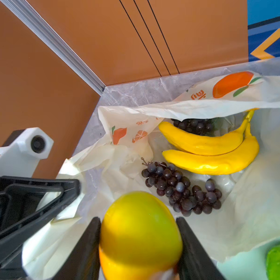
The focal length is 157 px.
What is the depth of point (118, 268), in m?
0.066
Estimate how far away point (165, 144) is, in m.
0.405
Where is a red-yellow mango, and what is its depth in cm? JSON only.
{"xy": [139, 237], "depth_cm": 6.8}
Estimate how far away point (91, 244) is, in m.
0.070
